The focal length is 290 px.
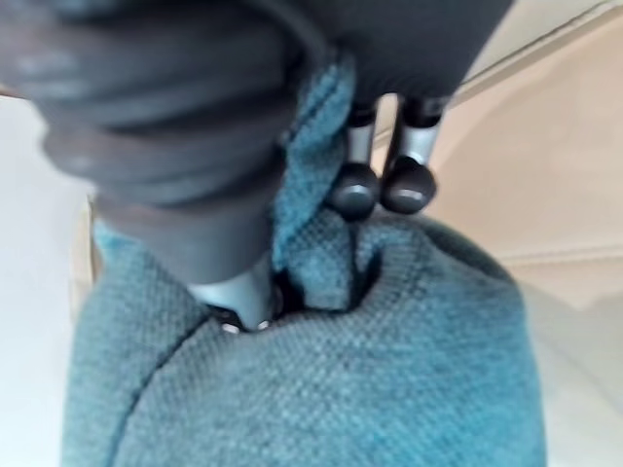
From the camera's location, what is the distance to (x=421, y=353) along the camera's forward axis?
0.225 ft

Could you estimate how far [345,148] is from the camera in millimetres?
94

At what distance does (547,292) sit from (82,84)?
0.29m

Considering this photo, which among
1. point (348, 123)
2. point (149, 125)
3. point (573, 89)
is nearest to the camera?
point (149, 125)

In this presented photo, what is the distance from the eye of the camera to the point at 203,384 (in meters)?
0.07

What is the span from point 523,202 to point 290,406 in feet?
0.85

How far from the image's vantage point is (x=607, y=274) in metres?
0.20

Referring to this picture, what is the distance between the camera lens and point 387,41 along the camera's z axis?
0.07 metres

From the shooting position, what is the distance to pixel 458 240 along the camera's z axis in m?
0.10

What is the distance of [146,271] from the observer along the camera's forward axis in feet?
0.27

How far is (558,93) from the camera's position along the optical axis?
8.43 inches

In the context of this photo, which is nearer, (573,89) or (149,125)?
(149,125)

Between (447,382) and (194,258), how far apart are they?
0.07 meters

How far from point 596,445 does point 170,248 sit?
312 mm

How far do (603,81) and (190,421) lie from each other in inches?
11.98

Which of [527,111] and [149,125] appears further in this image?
[527,111]

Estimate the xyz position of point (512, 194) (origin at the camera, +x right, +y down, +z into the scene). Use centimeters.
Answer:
(17.3, -4.2, 24.2)

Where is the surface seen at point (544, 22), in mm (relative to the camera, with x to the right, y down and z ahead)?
(184, -169, 219)

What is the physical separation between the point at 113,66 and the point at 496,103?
29.7 cm

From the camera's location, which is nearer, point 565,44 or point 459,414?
point 459,414

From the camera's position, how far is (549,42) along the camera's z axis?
21.7 centimetres

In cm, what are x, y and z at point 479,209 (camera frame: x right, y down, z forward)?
(15.8, -3.1, 26.4)

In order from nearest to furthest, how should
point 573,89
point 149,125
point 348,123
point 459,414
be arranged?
point 149,125, point 459,414, point 348,123, point 573,89
